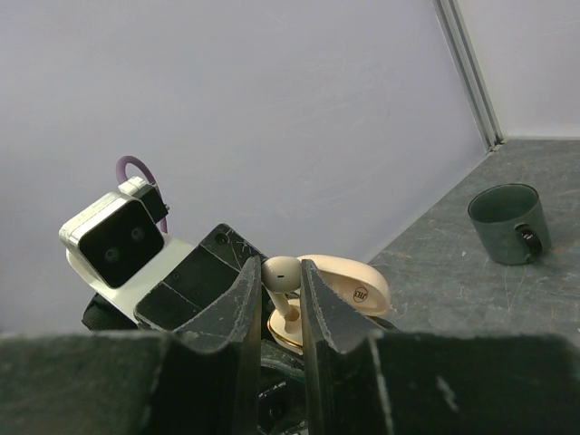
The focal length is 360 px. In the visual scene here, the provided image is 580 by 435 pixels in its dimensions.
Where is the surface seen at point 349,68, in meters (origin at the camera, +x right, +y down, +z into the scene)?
(0.117, -0.288, 0.679)

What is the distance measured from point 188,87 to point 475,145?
66.3cm

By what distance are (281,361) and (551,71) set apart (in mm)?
767

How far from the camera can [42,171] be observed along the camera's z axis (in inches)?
20.94

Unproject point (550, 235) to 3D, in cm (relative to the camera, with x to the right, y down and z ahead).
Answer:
(38.6, 2.5, 51.7)

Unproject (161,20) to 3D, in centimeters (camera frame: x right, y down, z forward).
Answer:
(-19.7, -30.8, 54.5)

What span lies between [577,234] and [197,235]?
0.593 metres

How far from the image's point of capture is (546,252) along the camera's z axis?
0.498m

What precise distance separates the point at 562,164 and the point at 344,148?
0.386 m

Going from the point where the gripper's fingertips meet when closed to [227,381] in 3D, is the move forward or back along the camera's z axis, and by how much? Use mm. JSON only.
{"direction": "back", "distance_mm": 100}

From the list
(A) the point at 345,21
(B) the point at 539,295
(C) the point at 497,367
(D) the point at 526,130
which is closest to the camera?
(C) the point at 497,367

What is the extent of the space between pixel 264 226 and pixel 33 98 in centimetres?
41.5

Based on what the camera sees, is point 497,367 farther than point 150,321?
No

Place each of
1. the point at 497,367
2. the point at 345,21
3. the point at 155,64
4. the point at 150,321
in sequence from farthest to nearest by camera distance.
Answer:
the point at 345,21, the point at 155,64, the point at 150,321, the point at 497,367

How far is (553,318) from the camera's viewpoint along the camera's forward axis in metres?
0.422

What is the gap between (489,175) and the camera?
0.711 meters

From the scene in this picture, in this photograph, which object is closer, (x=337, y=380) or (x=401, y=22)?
(x=337, y=380)

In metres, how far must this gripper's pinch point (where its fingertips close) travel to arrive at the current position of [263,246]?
0.552

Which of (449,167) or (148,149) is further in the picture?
(449,167)

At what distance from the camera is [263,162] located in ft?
2.162

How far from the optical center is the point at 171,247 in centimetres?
22.5

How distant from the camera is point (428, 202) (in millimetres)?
820

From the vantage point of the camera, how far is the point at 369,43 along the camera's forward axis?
682mm

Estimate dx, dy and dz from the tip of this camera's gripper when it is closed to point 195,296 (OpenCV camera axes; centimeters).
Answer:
(-4.8, 2.1, 4.0)

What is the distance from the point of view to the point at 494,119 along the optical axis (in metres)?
0.804

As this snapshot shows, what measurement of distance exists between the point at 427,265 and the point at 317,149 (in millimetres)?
293

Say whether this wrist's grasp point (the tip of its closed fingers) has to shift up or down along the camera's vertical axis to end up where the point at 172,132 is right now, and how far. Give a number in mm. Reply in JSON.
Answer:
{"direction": "up", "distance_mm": 163}
